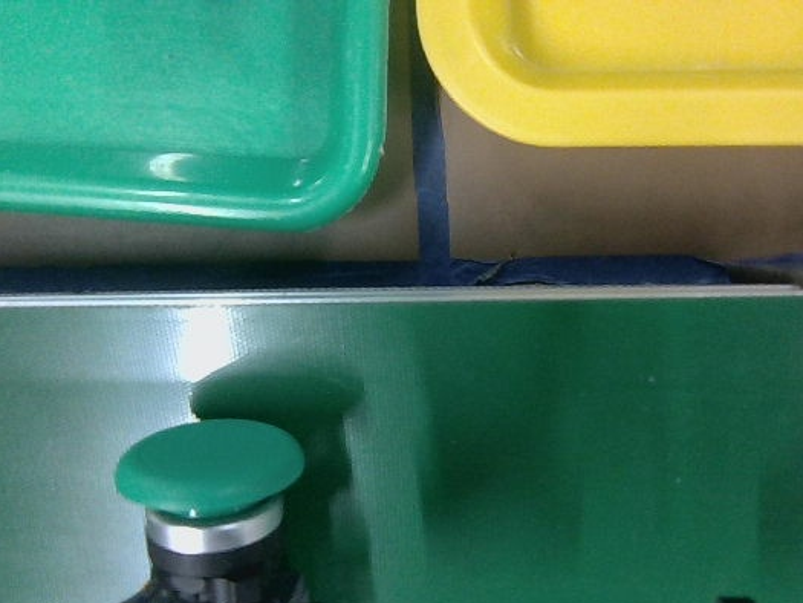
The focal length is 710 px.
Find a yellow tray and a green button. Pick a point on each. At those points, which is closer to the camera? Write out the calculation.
Yellow tray: at (551, 72), depth ≈ 20.7 cm
Green button: at (214, 467), depth ≈ 15.6 cm
Compare the depths: 15.6 < 20.7
Closer to the camera: green button
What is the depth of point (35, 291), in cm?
23.9
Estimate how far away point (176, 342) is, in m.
0.168
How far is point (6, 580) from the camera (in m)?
0.187
